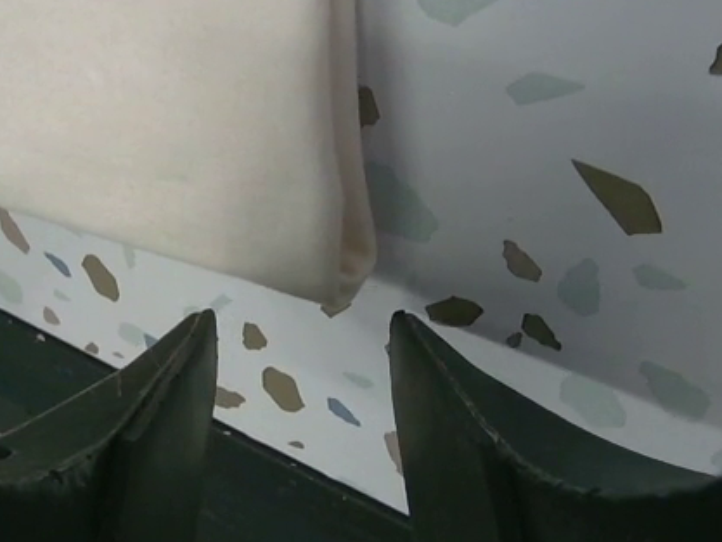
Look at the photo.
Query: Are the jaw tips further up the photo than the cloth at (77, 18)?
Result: No
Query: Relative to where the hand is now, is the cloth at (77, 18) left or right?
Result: Left
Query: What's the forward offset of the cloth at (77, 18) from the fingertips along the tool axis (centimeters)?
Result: 4.0 centimeters
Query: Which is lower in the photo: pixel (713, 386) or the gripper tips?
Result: Pixel (713, 386)
